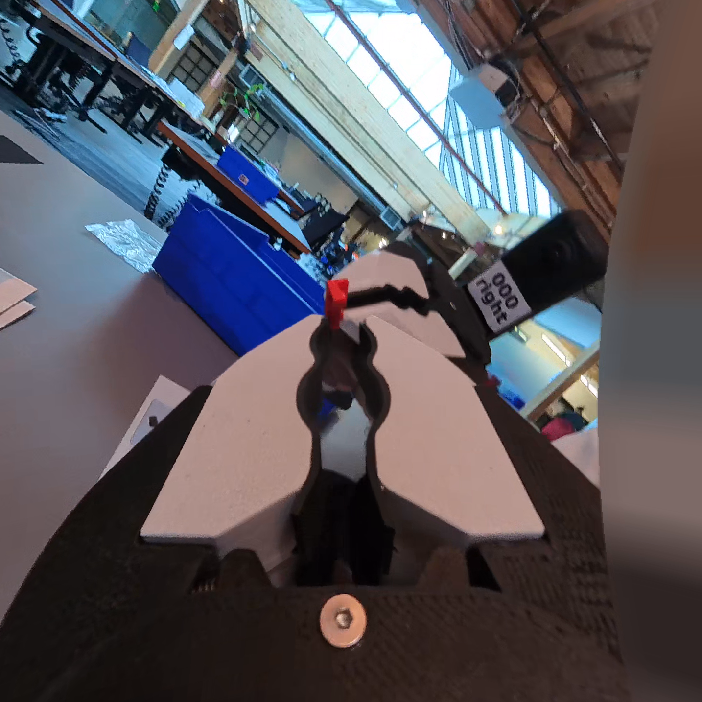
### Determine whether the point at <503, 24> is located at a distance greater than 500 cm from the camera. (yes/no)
no

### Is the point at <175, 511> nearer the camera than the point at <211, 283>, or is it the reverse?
point at <175, 511>

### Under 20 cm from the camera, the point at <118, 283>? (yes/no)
no

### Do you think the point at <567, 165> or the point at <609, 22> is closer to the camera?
point at <609, 22>

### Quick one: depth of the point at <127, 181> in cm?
344

